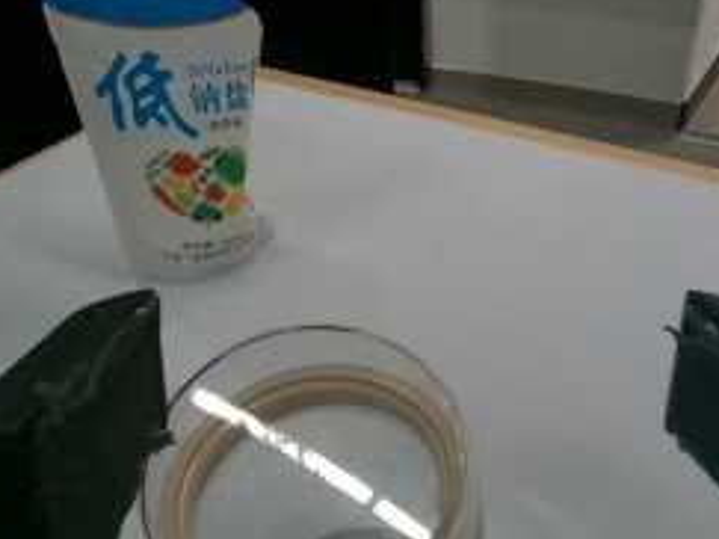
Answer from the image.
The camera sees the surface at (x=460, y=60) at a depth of 6.0 ft.
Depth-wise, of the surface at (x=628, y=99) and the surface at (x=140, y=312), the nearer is the surface at (x=140, y=312).
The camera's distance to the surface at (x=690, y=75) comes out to 5.2 ft.
